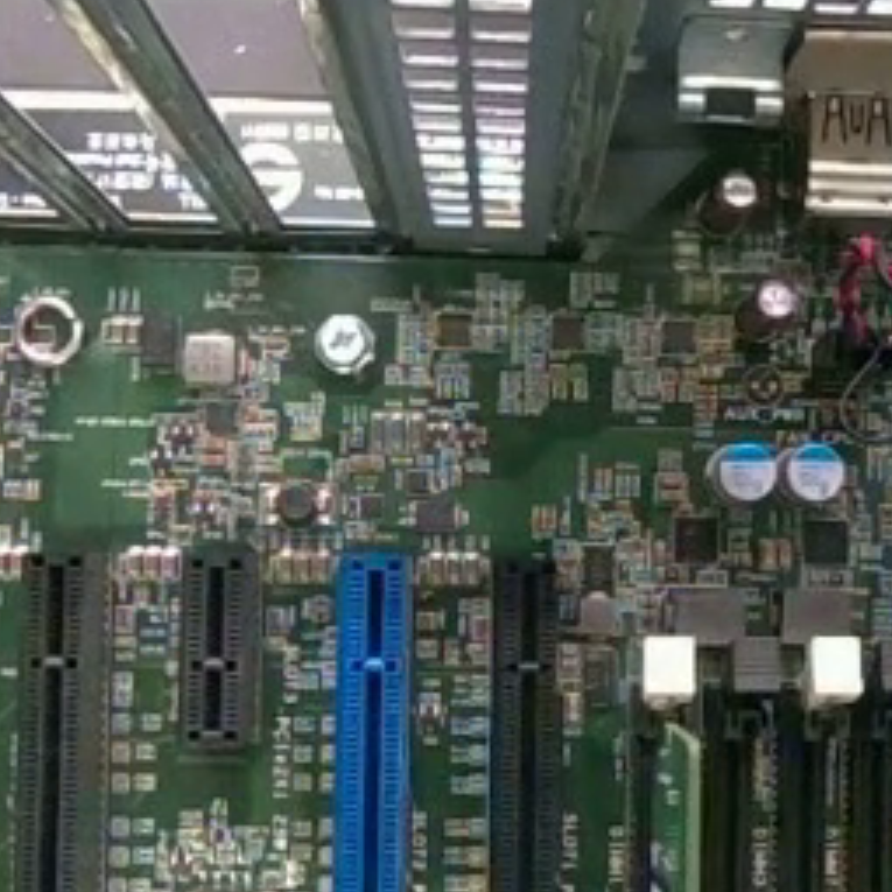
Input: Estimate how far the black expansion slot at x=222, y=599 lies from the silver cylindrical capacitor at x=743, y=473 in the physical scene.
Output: Approximately 2.9 in.
